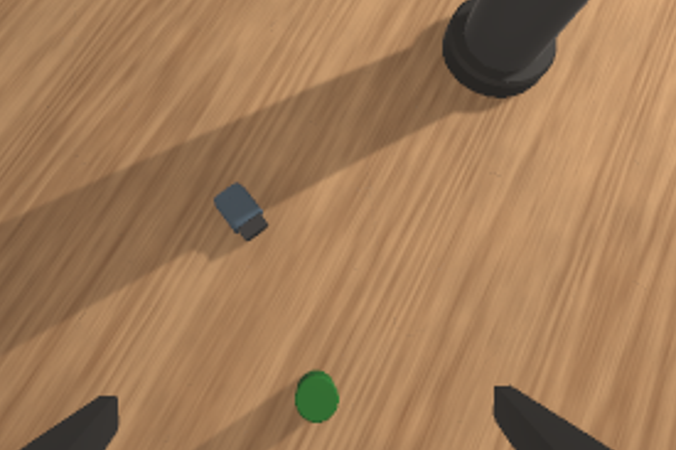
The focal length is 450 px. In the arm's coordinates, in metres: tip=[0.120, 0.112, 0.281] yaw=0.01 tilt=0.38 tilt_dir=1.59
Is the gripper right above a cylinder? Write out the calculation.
Cylinder: pixel (315, 397)
Going straight down, the gripper lands at: (309, 359)
Gap right in the picture ≈ 0.004 m
Gap up in the picture ≈ -0.019 m
Picture right, in the arm's axes = (cos(yaw), sin(yaw)) = (cos(0.01), sin(0.01)) = (1.000, 0.010)
Picture up, in the arm's axes = (-sin(yaw), cos(yaw)) = (-0.010, 1.000)
Move = gap right × picture right + gap up × picture up = 0.004 × (1.000, 0.010) + (-0.019) × (-0.010, 1.000) = (0.004, -0.019) m
New position = tip + move = (0.120, 0.112) + (0.004, -0.019) = (0.124, 0.093) m
Distance to move = √(0.004² + (-0.019)²) = 0.019 m
Lined up (within 0.02 m)? 0.019 < 0.02, so yes
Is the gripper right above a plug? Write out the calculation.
Plug: pixel (242, 212)
Going straight down, the gripper lands at: (309, 359)
Gap right in the picture ≈ -0.047 m
Gap up in the picture ≈ 0.103 m
Picture right, in the arm's axes = (cos(yaw), sin(yaw)) = (cos(0.01), sin(0.01)) = (1.000, 0.010)
Picture up, in the arm's axes = (-sin(yaw), cos(yaw)) = (-0.010, 1.000)
Move = gap right × picture right + gap up × picture up = -0.047 × (1.000, 0.010) + 0.103 × (-0.010, 1.000) = (-0.048, 0.103) m
New position = tip + move = (0.120, 0.112) + (-0.048, 0.103) = (0.072, 0.215) m
Distance to move = √((-0.048)² + 0.103²) = 0.114 m
Lined up (within 0.02 m)? 0.114 ≥ 0.02, so no
